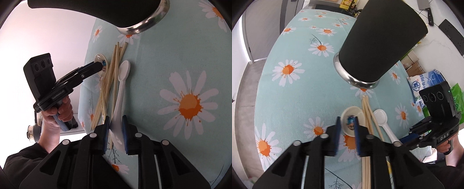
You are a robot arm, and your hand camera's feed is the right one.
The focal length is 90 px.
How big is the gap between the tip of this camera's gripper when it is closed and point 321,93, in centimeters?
6.0

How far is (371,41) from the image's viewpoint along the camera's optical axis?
0.103 metres

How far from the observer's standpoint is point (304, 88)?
130mm

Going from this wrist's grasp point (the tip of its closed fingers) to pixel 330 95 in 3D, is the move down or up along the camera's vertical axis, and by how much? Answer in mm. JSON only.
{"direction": "up", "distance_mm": 37}

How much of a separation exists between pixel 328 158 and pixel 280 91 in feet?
0.397

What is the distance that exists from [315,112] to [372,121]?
0.100 metres

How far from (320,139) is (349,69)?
0.414 feet

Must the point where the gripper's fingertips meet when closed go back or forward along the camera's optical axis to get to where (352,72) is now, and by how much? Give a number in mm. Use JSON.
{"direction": "forward", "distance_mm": 28}

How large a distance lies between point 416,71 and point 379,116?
283mm

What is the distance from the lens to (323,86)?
0.475ft

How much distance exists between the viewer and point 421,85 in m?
0.253

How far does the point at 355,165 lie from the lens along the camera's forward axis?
108mm

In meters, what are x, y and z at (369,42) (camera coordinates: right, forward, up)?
(0.029, 0.106, 0.076)

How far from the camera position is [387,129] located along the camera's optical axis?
5.81 inches

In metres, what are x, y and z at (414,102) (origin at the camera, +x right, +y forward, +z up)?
(0.235, 0.256, -0.021)

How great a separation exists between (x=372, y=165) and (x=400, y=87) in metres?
0.261

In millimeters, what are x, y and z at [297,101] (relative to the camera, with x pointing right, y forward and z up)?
(-75, 116, -6)

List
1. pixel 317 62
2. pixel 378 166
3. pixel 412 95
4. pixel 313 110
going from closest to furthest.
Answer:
pixel 378 166 → pixel 313 110 → pixel 317 62 → pixel 412 95

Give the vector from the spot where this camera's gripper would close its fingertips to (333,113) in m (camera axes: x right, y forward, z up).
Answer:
(-0.023, 0.002, 0.010)

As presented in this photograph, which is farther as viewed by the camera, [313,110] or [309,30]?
[309,30]

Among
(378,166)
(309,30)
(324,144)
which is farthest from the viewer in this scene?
(309,30)

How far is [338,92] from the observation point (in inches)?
5.98

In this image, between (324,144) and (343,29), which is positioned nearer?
(324,144)

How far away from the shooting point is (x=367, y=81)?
172 mm

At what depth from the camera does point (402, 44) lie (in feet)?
0.300

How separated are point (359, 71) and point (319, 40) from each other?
150 millimetres

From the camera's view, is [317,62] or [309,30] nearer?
[317,62]
